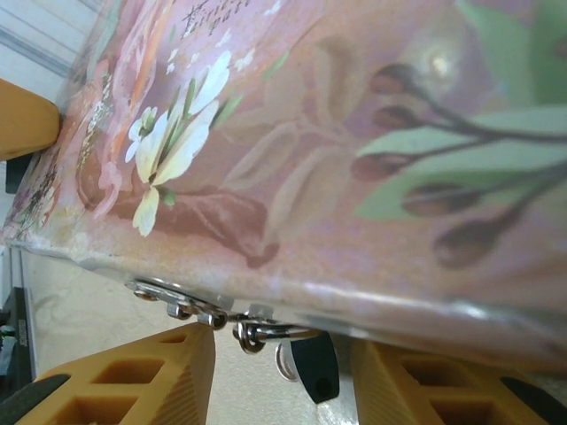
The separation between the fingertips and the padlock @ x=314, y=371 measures 13 mm.
